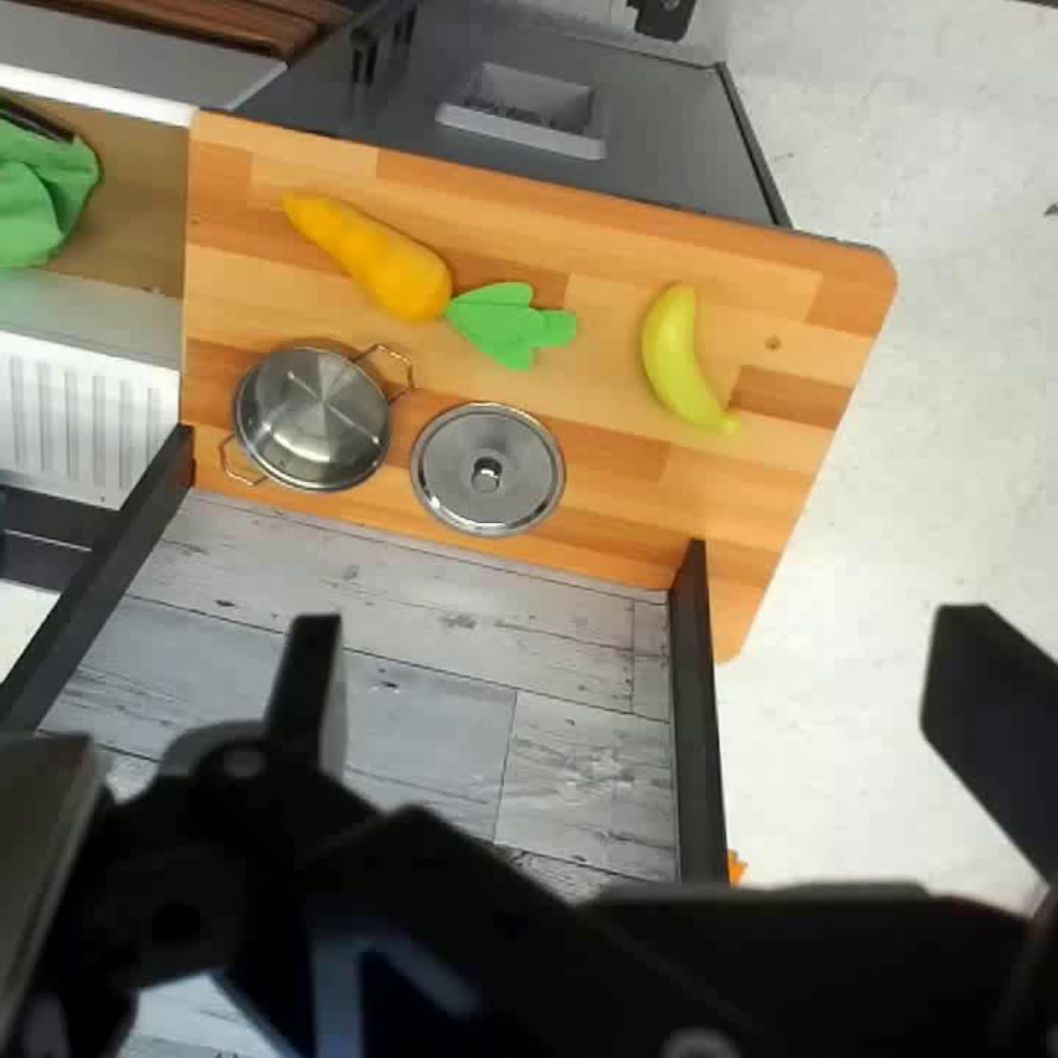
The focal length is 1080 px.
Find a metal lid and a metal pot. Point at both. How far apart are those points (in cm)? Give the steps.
Metal lid: pixel (488, 457), depth ≈ 67.7 cm
Metal pot: pixel (312, 409), depth ≈ 66.6 cm
Difference in the image plane ≈ 11.3 cm
Depth difference = 67.7 - 66.6 = 1.1 cm
Straight-line distance = √(difference in the image plane² + depth difference²) = √(11.3² + 1.1²) = 11.4 cm
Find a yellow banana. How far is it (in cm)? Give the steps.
Location: (670, 357)
Edge pixels: (658, 296), (701, 425)
Size in the image = √((701 - 658)² + (425 - 296)²) = 136 px
Real size ≈ 7.8 cm
Distance = focal length · real size / size in the image = 1080 · 7.8 / 136 = 61.9 cm
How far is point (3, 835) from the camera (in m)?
0.09
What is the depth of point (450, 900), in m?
0.08
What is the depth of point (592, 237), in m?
0.59
